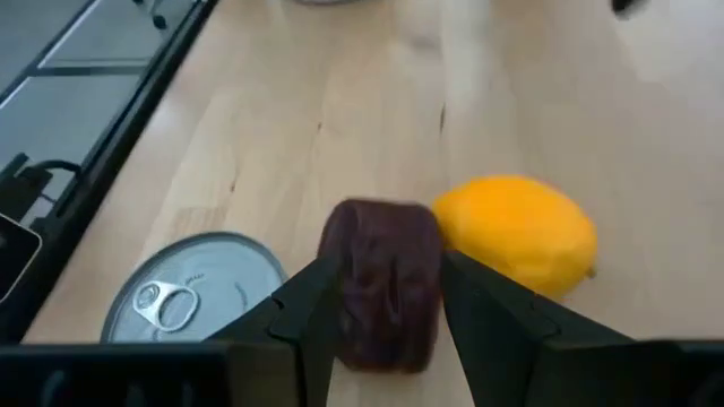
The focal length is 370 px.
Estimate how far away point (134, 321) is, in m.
0.143
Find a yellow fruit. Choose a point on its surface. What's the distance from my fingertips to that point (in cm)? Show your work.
Where the fingertips would meet: at (396, 263), depth ≈ 10.9 cm
Yellow fruit: at (514, 224), depth ≈ 15.9 cm
Forward = object depth - fingertip depth = 15.9 - 10.9 = 5.0 cm
Right of the fingertips ≈ 5.6 cm
Down from the fingertips ≈ -0.8 cm
Total distance = √(forward² + right² + down²) = √(5.0² + 5.6² + (-0.8)²) = 7.5 cm
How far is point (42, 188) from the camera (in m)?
0.229
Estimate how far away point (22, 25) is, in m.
2.128
